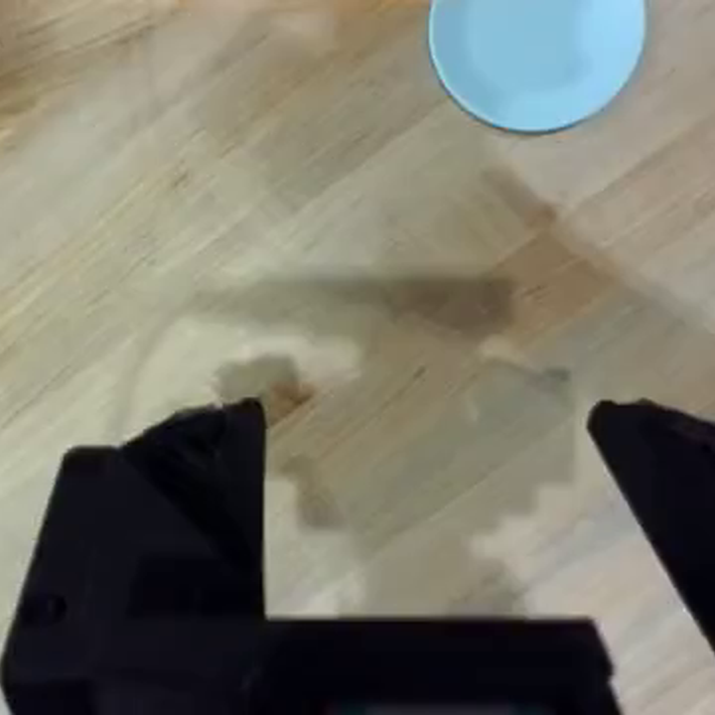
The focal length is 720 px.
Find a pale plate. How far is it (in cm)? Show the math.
Position in the image: (539, 56)
Endpoints: (433, 66), (636, 66)
Size in pixels = 636 − 433 = 203 px
Real size ≈ 10.7 cm
Depth = focal length × real size ÷ size in pixels = 720 × 10.7 ÷ 203 = 38.0 cm
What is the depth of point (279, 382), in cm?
41.1
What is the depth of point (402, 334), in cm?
40.6
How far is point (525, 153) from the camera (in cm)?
40.1
